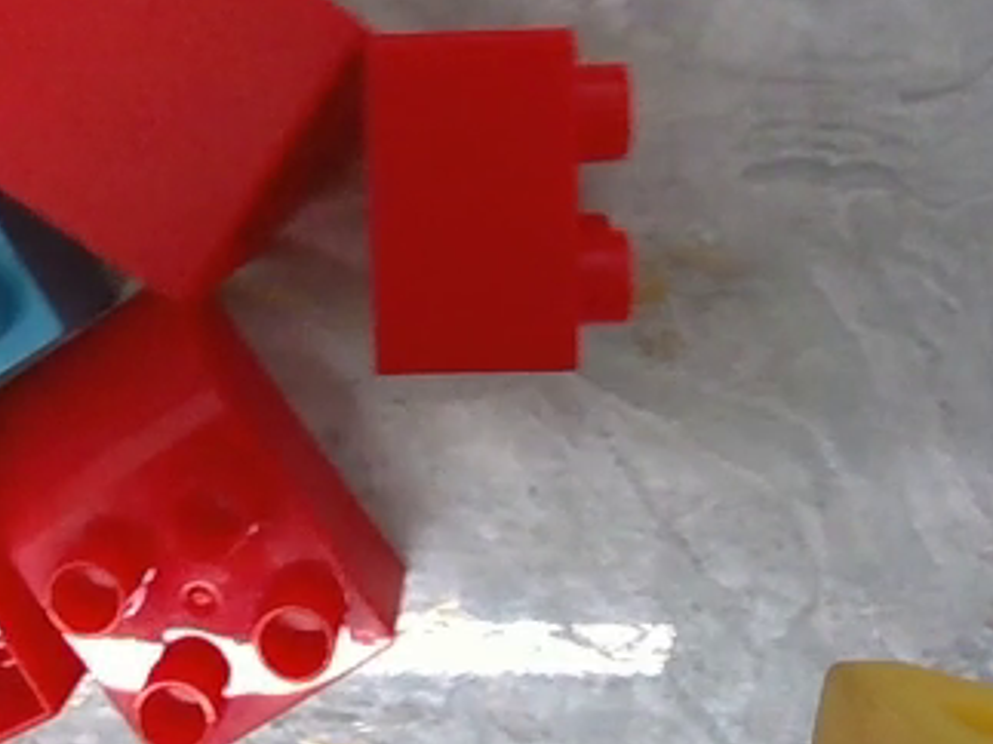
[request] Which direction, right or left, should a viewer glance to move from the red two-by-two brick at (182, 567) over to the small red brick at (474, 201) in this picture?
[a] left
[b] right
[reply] [b]
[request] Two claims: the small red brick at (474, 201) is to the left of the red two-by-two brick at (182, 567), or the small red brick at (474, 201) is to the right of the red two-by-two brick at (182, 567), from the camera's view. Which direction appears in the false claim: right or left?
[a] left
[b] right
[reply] [a]
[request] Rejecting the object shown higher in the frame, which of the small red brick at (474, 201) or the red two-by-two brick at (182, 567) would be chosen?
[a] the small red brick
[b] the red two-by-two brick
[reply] [b]
